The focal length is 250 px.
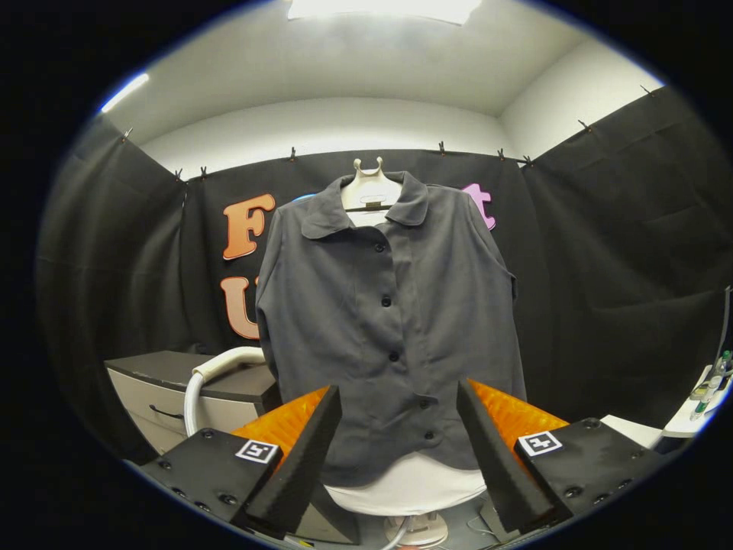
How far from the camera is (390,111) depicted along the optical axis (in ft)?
4.974

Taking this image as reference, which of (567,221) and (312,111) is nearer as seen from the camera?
(567,221)

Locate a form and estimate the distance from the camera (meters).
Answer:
(370,187), 0.500 meters

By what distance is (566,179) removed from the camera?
3.138 feet

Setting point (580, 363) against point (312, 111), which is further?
point (312, 111)

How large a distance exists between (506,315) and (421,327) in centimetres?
15.0

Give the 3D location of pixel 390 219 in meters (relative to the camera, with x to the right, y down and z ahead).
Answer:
(0.042, -0.117, 0.447)

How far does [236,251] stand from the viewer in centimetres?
110.4

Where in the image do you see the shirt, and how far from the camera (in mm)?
(389, 321), 391 mm

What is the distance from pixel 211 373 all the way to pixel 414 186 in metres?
0.607

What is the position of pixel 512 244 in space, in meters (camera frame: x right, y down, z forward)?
(0.740, -0.186, 1.114)

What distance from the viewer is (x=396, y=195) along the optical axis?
48.7 cm

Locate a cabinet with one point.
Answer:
(183, 382)

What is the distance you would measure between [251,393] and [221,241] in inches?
40.41

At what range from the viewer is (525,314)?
1019 mm

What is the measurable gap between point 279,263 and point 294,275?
3.9 cm

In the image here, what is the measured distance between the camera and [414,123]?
1520 mm

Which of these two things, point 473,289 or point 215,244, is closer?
point 473,289

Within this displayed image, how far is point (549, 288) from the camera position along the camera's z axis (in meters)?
1.051

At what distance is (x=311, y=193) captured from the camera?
1.150 m
